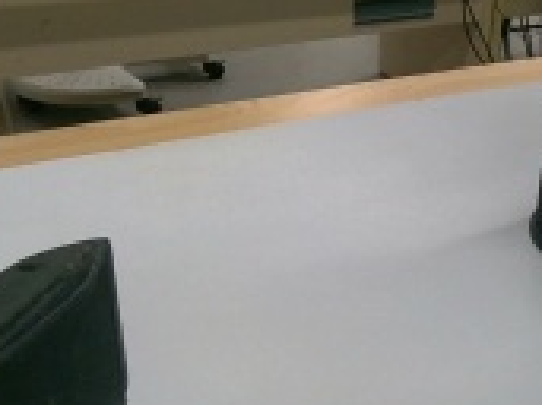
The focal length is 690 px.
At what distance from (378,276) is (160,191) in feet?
0.444

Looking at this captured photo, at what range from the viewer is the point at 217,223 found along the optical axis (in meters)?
0.346

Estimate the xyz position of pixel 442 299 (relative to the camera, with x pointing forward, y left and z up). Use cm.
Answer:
(28.3, -7.3, -4.1)

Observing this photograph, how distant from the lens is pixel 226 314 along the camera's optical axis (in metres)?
0.284

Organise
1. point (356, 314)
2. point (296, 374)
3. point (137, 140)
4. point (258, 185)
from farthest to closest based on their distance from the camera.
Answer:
point (137, 140) → point (258, 185) → point (356, 314) → point (296, 374)

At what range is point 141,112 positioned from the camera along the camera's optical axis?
197.0cm

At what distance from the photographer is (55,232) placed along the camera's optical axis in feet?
1.134

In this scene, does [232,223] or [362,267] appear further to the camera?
[232,223]

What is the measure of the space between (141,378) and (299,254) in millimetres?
95

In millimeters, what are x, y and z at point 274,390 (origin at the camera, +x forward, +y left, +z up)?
(244, -2, -67)

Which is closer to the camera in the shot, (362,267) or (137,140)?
(362,267)

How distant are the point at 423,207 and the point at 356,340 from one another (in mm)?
109

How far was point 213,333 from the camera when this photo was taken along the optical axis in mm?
274

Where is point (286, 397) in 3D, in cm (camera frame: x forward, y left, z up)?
(24.2, -0.6, -6.8)

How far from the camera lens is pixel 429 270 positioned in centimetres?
30.0

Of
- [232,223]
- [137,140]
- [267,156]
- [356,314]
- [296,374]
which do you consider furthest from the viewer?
[137,140]

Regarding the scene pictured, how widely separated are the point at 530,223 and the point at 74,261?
280mm

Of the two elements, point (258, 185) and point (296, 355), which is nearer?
point (296, 355)

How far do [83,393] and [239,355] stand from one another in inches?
7.23

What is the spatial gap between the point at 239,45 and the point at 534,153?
1.184 meters

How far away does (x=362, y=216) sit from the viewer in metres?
0.344

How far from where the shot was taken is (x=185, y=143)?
427 millimetres

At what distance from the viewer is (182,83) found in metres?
2.172
